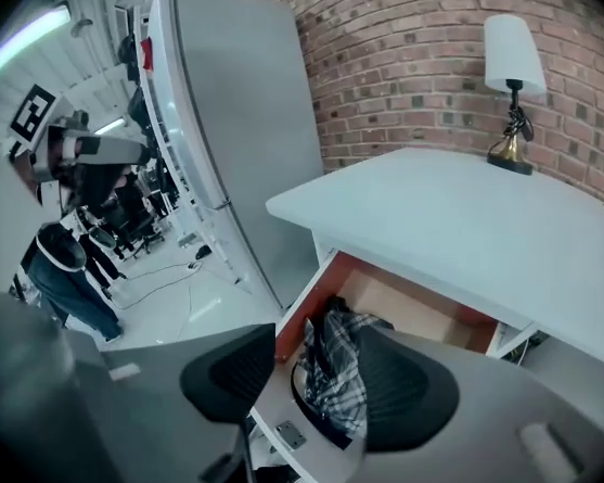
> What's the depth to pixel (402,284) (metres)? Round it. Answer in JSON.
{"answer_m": 0.29}
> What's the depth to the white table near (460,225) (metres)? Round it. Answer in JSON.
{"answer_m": 0.11}
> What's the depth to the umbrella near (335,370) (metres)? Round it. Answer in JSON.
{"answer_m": 0.21}
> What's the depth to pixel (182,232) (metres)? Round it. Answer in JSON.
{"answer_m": 1.70}
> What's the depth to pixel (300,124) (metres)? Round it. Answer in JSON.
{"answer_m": 0.60}
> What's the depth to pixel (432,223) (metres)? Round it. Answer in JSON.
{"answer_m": 0.12}
